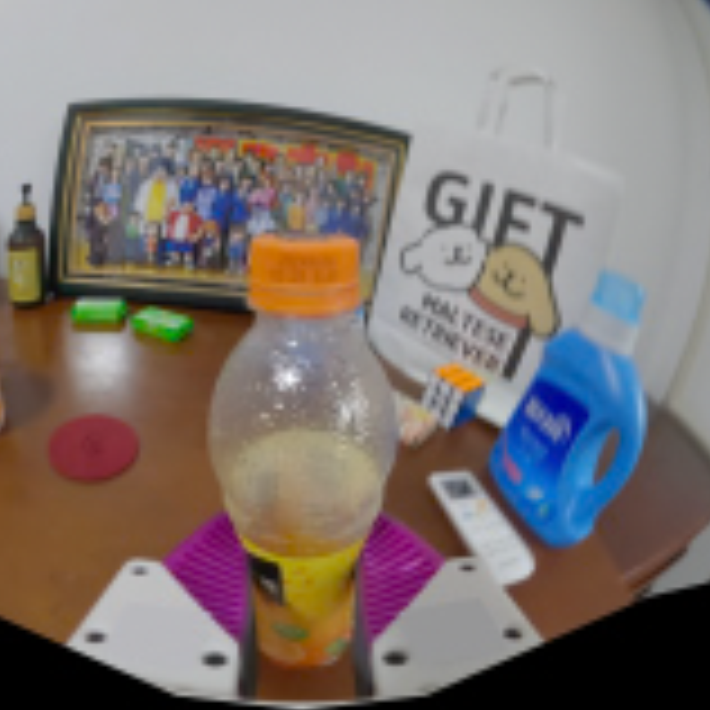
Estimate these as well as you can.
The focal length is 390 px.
What's the range from the camera to the blue bottle at [577, 424]? -> 30.2 centimeters.
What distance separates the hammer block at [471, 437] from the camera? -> Not in view.
Relative to the camera, is the surface at [420, 370] farther off than the orange cap at [307, 271]? Reply YES or NO. -> YES.
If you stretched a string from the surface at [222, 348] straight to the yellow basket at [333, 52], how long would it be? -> Not in view.
Point to the red coaster, then give the depth in cm. -> [96, 447], 29.3 centimeters
